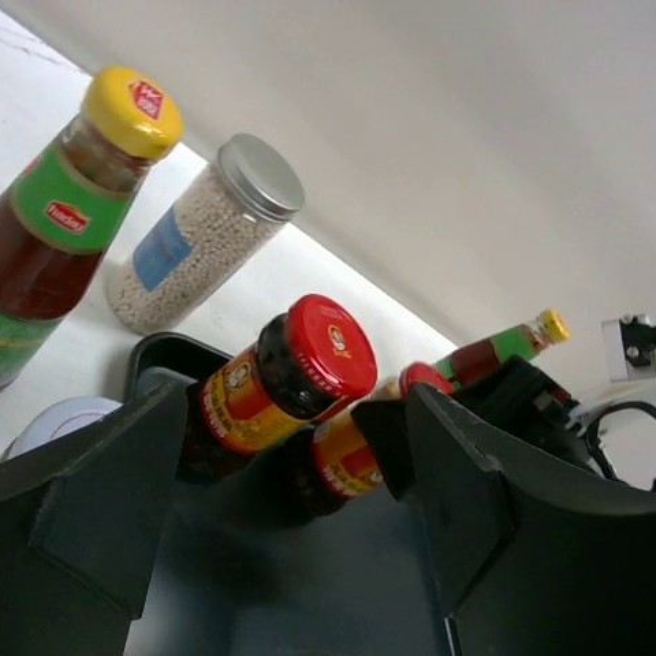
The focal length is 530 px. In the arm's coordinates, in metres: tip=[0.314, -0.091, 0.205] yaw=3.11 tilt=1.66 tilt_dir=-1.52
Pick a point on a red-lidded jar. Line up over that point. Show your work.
Red-lidded jar: pixel (310, 362)
Going straight down, the gripper lands at: (11, 588)
Offset right in the picture ~ 0.061 m
Offset up in the picture ~ 0.092 m
Picture right, in the arm's axes = (cos(yaw), sin(yaw)) = (cos(3.11), sin(3.11)) = (-1.000, 0.032)
Picture up, in the arm's axes = (-sin(yaw), cos(yaw)) = (-0.032, -1.000)
Move = offset right * picture right + offset up * picture up = 0.061 * (-1.000, 0.032) + 0.092 * (-0.032, -1.000) = (-0.064, -0.090) m
Target = tip + move = (0.314, -0.091) + (-0.064, -0.090) = (0.250, -0.181) m
Length of the move = sqrt((-0.064)**2 + (-0.090)**2) = 0.110 m
Lined up before moving (within 0.02 m)? 0.110 >= 0.02, so no
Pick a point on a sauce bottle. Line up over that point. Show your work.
Sauce bottle: pixel (25, 263)
Going straight down, the gripper lands at: (11, 588)
Offset right in the picture ~ -0.072 m (as if seen from straight overhead; perspective puts the point's pixel right of the landing spot)
Offset up in the picture ~ 0.074 m
Picture right, in the arm's axes = (cos(yaw), sin(yaw)) = (cos(3.11), sin(3.11)) = (-1.000, 0.032)
Picture up, in the arm's axes = (-sin(yaw), cos(yaw)) = (-0.032, -1.000)
Move = offset right * picture right + offset up * picture up = -0.072 * (-1.000, 0.032) + 0.074 * (-0.032, -1.000) = (0.070, -0.076) m
Target = tip + move = (0.314, -0.091) + (0.070, -0.076) = (0.384, -0.167) m
Length of the move = sqrt(0.070**2 + (-0.076)**2) = 0.103 m
Lined up before moving (within 0.02 m)? 0.103 >= 0.02, so no
